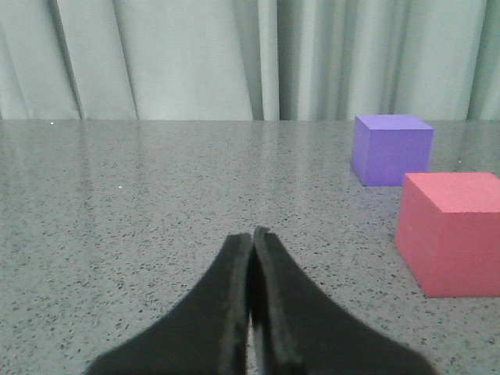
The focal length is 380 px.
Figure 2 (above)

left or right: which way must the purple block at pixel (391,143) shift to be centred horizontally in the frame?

left

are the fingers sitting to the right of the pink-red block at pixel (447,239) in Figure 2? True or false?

false

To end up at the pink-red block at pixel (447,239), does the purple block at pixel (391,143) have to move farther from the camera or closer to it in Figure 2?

closer

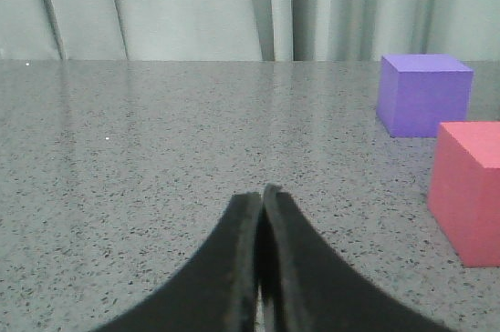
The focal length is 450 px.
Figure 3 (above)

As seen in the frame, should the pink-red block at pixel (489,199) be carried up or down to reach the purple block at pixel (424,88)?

up

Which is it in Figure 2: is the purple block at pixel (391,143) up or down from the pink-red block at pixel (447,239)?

up

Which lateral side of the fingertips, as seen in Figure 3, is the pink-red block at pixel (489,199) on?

right

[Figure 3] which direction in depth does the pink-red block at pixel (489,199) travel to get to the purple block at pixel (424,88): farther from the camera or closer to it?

farther

